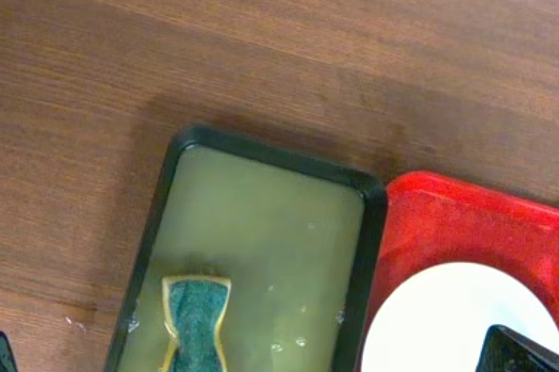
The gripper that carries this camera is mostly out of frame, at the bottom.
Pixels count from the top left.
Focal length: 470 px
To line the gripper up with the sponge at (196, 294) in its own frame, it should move 43 mm to the left and 167 mm down.
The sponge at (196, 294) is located 285 mm from the end effector's fingertips.
